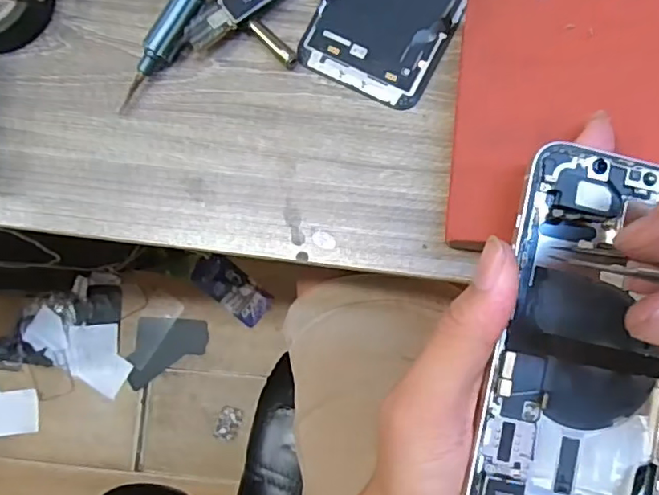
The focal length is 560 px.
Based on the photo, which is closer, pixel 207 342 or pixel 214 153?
pixel 214 153

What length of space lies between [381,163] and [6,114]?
0.660ft

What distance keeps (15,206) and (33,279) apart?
0.925 metres

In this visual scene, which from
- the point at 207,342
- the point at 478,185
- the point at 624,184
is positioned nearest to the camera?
the point at 624,184

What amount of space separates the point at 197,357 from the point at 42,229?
0.790 m

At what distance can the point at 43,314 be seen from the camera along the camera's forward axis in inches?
43.20

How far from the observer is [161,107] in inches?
11.88

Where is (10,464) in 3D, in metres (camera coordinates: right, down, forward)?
(-0.583, 0.401, 1.108)

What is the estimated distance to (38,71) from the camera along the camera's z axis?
31.5 cm

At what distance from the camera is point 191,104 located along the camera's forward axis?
0.299 m

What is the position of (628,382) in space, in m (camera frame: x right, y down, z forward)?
(0.110, 0.050, 0.196)

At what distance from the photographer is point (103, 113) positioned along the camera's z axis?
30.6 centimetres

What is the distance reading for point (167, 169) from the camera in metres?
0.298

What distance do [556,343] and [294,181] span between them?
0.149 meters

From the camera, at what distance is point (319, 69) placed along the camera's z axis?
0.286 m

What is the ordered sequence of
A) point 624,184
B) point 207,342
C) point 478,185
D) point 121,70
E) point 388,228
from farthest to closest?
point 207,342 > point 121,70 > point 388,228 > point 478,185 > point 624,184

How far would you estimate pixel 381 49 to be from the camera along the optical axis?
0.920ft

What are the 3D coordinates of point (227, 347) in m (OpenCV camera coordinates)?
(-0.181, 0.184, 1.055)

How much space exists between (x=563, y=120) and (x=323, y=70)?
0.405 ft

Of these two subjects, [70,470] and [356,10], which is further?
[70,470]

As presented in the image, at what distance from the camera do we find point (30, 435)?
1.091 metres

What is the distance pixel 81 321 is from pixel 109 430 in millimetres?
206

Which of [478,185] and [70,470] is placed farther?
[70,470]
